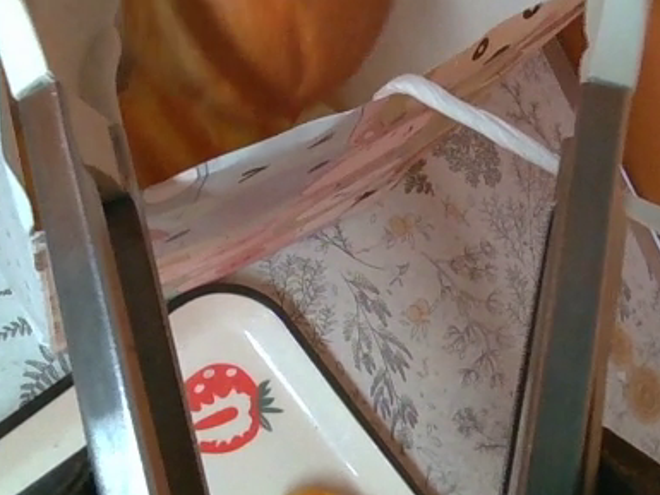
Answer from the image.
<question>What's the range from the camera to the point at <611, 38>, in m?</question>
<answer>About 0.091 meters.</answer>
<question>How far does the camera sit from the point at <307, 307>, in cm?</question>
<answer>About 39.4 centimeters.</answer>
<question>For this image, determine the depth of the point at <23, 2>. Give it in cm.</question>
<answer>About 8.8 centimeters.</answer>
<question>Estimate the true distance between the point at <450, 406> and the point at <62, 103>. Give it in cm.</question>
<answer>About 36.4 centimeters.</answer>
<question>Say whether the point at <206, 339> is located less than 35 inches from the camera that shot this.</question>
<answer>Yep.</answer>
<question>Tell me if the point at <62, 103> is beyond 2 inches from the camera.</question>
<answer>Yep.</answer>
